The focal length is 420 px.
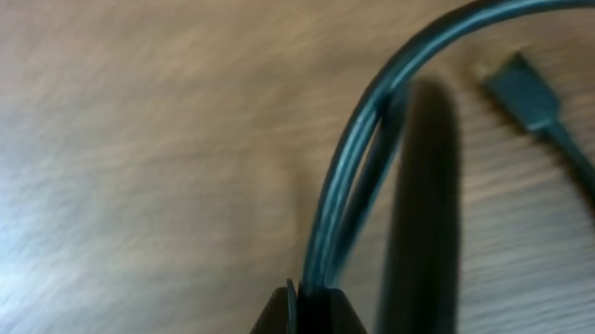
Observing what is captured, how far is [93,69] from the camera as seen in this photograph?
120mm

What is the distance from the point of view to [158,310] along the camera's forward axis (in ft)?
0.368

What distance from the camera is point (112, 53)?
0.120 meters

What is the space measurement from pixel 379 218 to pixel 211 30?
7.3cm

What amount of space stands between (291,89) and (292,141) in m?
0.015

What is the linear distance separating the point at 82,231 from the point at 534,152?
130 mm

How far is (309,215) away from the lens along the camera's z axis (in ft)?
0.383

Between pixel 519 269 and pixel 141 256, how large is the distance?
0.104 metres

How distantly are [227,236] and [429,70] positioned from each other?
7.6 centimetres

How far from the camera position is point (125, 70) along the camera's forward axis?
0.393 ft

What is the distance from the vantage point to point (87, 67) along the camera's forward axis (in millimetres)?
119

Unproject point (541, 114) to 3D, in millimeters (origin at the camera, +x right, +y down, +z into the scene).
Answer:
(72, -16, 121)

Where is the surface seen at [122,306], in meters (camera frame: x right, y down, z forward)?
(-0.045, 0.036, 0.112)

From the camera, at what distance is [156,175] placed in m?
0.117

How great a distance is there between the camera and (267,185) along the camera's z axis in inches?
4.62

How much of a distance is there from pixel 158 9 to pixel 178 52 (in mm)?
14

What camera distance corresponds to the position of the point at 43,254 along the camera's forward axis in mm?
113

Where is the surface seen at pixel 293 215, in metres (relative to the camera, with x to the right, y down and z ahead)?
(-0.001, 0.013, 0.117)
